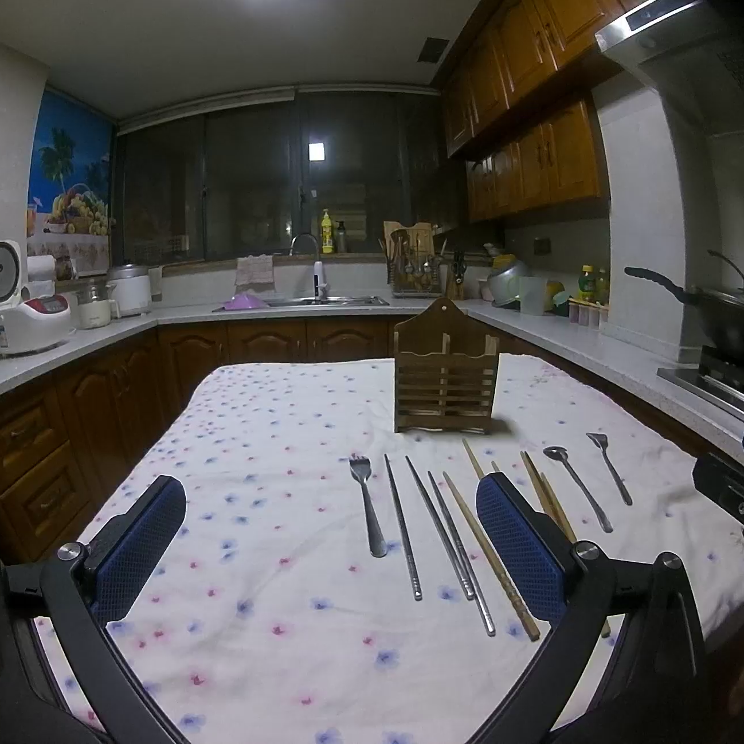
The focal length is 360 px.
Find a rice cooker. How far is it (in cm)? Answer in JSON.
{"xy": [130, 282], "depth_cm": 160.0}
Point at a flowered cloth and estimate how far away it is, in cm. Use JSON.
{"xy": [266, 629], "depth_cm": 19.7}
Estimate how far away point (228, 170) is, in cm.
195.8
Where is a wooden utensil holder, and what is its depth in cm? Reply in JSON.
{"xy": [442, 388], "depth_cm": 46.4}
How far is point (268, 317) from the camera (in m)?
1.50
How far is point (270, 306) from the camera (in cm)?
170.6
